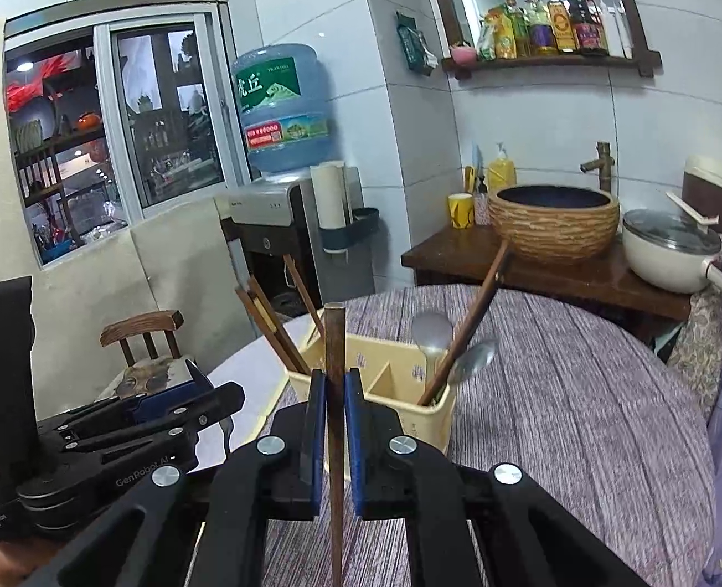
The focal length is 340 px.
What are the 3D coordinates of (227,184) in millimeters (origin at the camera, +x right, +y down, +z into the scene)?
(-453, -377, 1061)

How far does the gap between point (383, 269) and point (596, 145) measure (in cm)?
84.3

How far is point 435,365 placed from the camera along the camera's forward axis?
29.0cm

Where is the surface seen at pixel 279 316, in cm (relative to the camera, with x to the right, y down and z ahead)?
(-26.4, 7.5, 109.0)

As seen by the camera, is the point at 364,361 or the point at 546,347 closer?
the point at 364,361

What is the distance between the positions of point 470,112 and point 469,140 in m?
0.107

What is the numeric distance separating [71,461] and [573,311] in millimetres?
703

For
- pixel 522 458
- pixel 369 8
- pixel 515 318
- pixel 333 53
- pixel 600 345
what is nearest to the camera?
pixel 522 458

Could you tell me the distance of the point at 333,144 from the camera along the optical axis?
988 millimetres

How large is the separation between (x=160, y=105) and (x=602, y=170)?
1.413 metres

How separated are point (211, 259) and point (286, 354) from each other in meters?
0.875

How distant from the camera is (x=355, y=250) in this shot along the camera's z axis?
1.055 metres

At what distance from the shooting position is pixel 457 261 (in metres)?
0.860

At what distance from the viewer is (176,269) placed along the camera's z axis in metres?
0.949

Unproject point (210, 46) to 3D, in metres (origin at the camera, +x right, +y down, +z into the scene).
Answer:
(-0.500, -0.860, 0.864)

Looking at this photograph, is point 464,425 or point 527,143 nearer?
point 464,425

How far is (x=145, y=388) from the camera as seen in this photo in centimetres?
69.0

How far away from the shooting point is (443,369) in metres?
0.273

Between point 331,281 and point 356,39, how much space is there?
28.76 inches

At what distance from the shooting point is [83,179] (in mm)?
793

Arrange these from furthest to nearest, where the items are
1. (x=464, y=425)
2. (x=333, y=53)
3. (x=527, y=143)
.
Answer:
(x=527, y=143) > (x=333, y=53) > (x=464, y=425)

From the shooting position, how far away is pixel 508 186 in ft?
3.083
